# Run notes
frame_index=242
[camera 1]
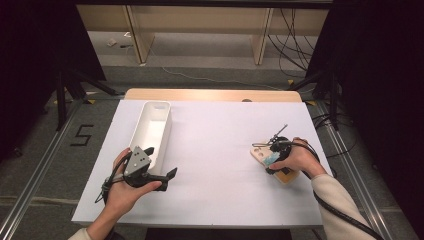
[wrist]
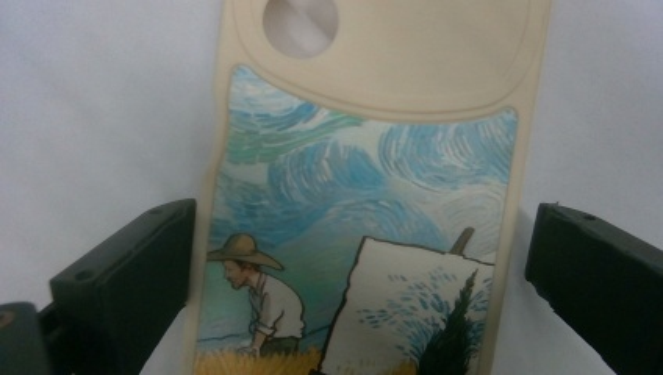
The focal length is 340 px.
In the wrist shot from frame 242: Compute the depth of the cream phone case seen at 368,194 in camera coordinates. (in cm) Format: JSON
{"estimate_cm": 8.2}
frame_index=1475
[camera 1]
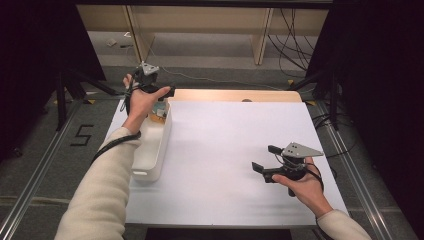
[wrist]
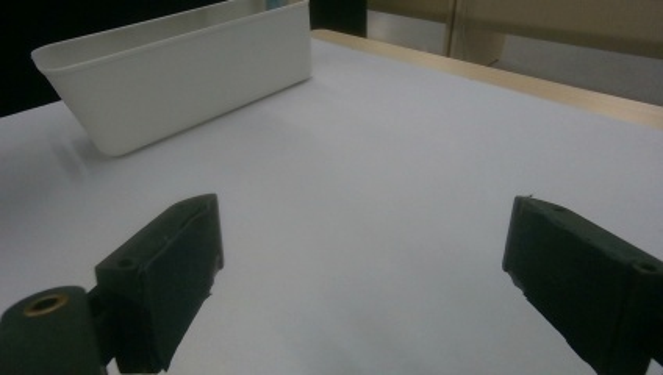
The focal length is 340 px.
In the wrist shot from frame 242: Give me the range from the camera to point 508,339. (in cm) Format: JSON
{"estimate_cm": 10.4}
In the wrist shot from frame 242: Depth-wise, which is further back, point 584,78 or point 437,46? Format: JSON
{"estimate": "point 584,78"}
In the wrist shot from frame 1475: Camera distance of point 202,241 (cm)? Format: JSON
{"estimate_cm": 8.1}
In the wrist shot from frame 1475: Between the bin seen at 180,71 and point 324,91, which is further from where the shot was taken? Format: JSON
{"estimate": "point 324,91"}
